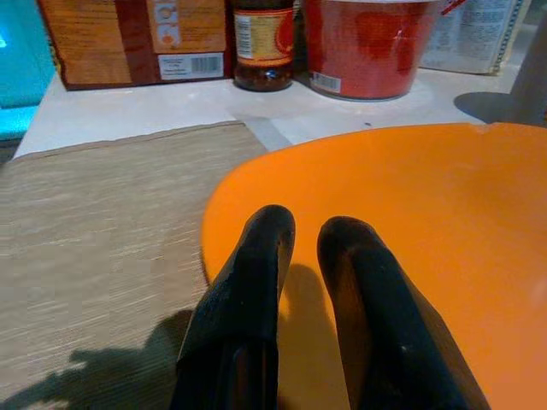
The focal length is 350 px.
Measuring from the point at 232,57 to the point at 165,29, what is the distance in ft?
0.227

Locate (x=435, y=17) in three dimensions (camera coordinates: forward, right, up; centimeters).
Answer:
(29.5, 13.5, 16.3)

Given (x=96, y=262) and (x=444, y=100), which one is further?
(x=444, y=100)

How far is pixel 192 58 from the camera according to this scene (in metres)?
0.351

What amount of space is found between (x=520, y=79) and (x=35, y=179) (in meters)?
0.339

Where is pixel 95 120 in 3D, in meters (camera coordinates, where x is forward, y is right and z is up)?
(0.289, -0.153, 0.073)

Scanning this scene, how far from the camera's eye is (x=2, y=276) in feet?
0.489

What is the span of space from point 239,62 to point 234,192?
0.212m

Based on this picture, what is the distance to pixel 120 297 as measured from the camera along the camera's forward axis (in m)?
0.140

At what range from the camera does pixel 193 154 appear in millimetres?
237

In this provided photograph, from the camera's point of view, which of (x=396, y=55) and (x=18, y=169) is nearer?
(x=18, y=169)

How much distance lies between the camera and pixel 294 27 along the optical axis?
34.0 cm

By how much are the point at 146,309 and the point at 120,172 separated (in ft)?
0.375

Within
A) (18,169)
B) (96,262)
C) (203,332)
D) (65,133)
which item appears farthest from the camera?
(65,133)

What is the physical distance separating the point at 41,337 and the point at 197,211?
8.7 centimetres

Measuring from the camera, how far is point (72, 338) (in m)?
0.125

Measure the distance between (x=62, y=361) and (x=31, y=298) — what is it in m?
0.037

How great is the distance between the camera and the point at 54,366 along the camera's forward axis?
0.385 feet

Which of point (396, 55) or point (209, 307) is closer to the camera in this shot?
point (209, 307)

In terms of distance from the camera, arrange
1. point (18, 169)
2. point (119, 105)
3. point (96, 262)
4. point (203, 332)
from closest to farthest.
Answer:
point (203, 332) < point (96, 262) < point (18, 169) < point (119, 105)

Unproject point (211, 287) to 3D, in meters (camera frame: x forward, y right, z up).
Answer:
(0.072, -0.014, -0.017)

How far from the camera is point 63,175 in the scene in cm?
21.5

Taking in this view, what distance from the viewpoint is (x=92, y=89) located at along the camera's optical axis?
1.141 feet
